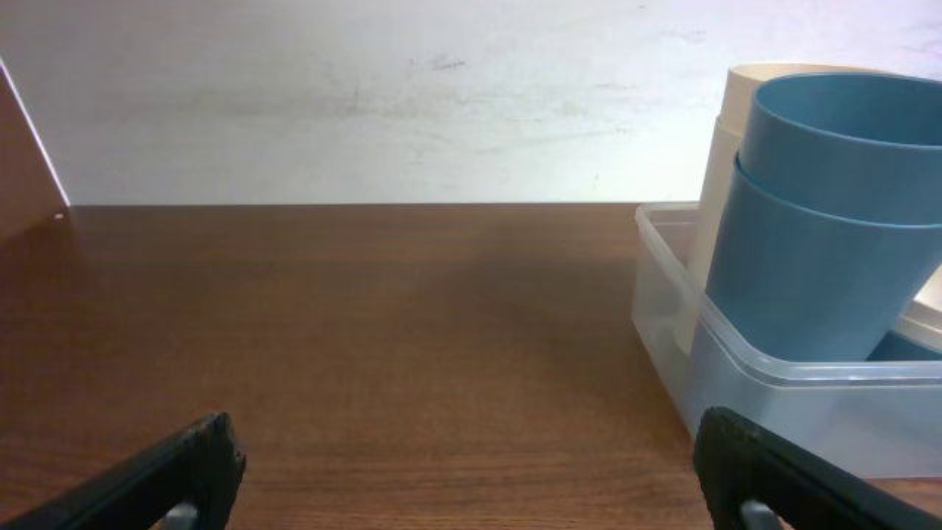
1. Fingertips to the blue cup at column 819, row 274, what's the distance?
17.7 cm
